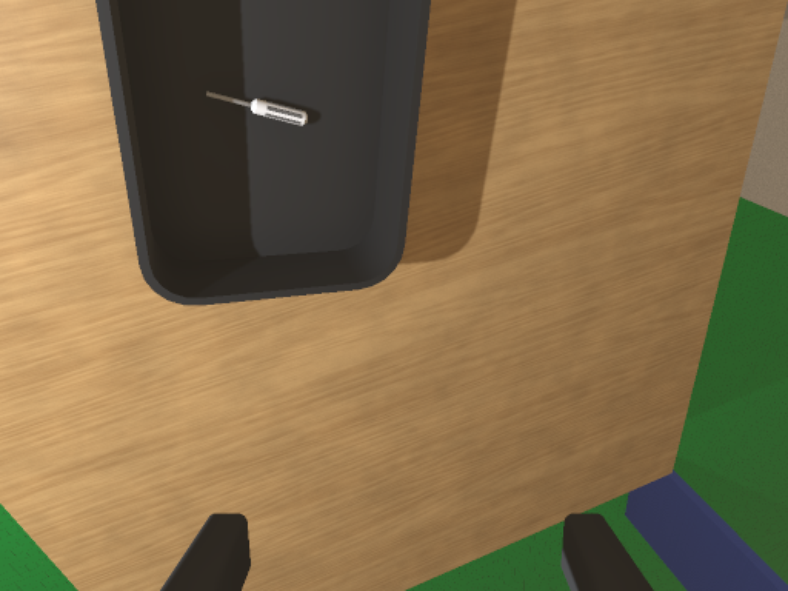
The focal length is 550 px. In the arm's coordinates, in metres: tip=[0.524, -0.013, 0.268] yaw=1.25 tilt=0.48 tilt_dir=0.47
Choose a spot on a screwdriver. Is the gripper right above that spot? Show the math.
Screwdriver: pixel (270, 110)
Going straight down, the gripper lands at: (233, 126)
Offset right in the image ≈ 0.027 m
Offset up in the image ≈ 0.011 m
Image right, in the arm's axes = (cos(yaw), sin(yaw)) = (cos(1.25), sin(1.25)) = (0.315, 0.949)
Image up, in the arm's axes = (-sin(yaw), cos(yaw)) = (-0.949, 0.315)
Move = offset right * image right + offset up * image up = 0.027 * (0.315, 0.949) + 0.011 * (-0.949, 0.315) = (-0.002, 0.029) m
Target = tip + move = (0.524, -0.013) + (-0.002, 0.029) = (0.522, 0.016) m
Length of the move = sqrt((-0.002)^2 + 0.029^2) = 0.029 m
Lined up (within 0.02 m)? 0.029 >= 0.02, so no
